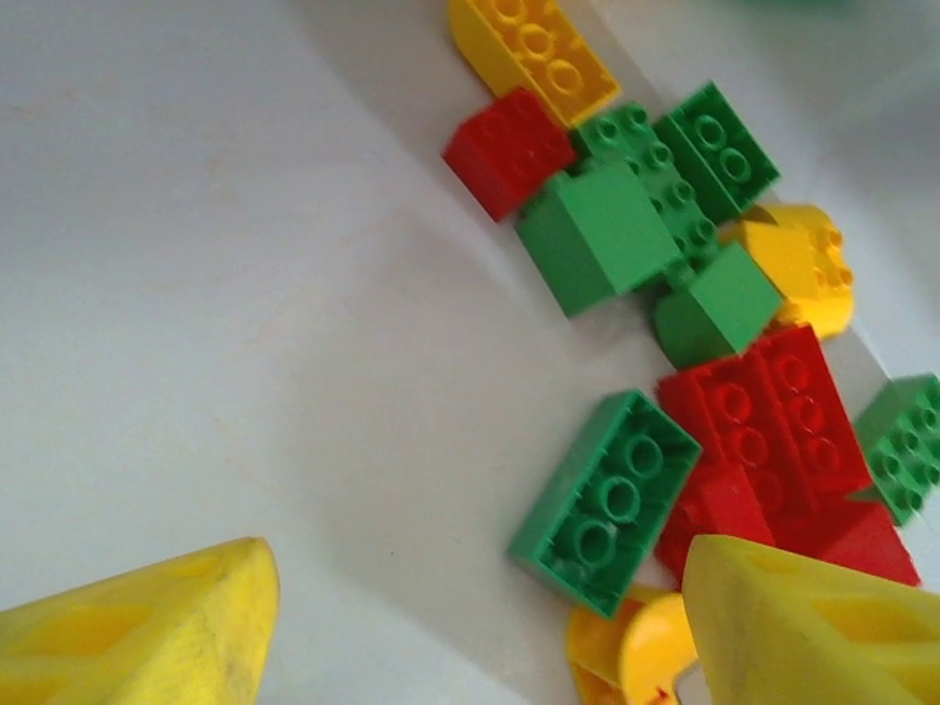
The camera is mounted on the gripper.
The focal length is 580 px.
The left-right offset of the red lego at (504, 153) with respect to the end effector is 0.9 cm to the right.
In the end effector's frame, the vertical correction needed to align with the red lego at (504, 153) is 4.9 cm up.
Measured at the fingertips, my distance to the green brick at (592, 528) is 9.1 cm.
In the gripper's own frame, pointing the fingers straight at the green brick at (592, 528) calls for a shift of 3.5 cm to the right and 5.2 cm down.
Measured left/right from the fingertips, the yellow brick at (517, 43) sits 1.4 cm to the right.
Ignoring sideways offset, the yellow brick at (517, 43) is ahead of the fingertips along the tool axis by 15.7 cm.
